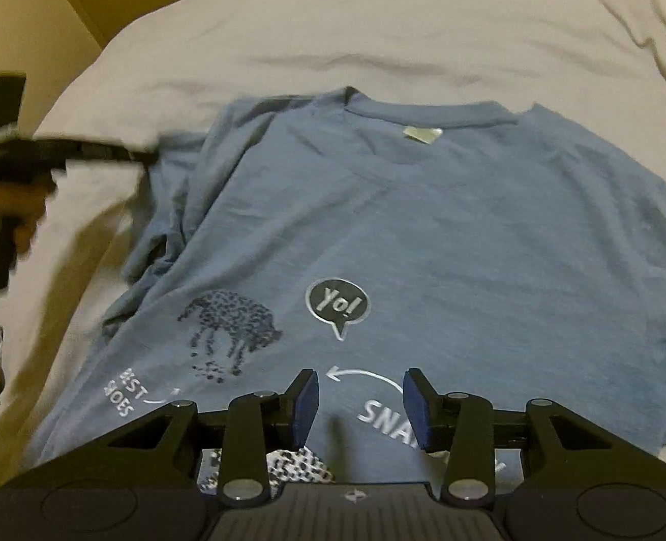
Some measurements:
Of the spot at pixel column 207, row 350 and the spot at pixel column 386, row 530, the one sitting further away is the spot at pixel column 207, row 350.
The spot at pixel column 78, row 254 and the spot at pixel column 386, row 530 are 15.7 inches apart.
The spot at pixel column 561, row 170 and the spot at pixel column 78, row 254 differ in depth, and the closer of them is the spot at pixel column 561, row 170.
The z-distance from the camera to the spot at pixel column 428, row 233 is 8.6 inches.
The camera sees the spot at pixel column 317, row 303 at a depth of 8.5 inches.
